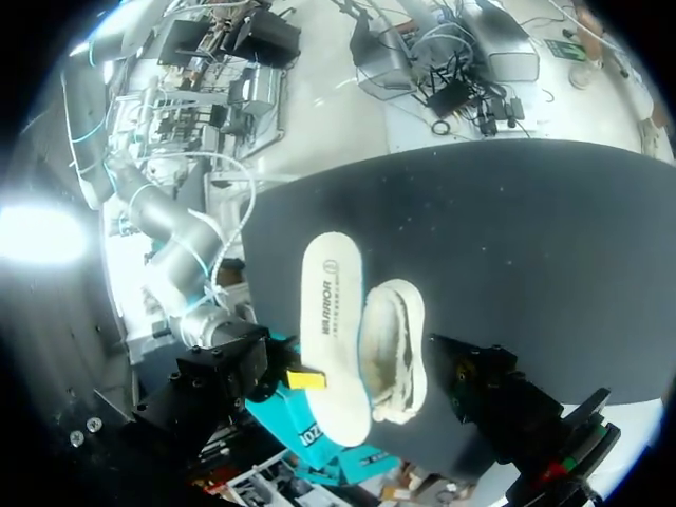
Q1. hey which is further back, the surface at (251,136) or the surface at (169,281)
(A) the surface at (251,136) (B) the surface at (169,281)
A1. A

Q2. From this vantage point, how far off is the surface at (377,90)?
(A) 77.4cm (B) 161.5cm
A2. A

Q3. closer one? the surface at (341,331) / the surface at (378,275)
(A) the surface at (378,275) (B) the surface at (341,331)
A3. B

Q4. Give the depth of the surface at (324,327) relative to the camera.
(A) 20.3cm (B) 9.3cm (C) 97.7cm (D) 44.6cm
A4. A

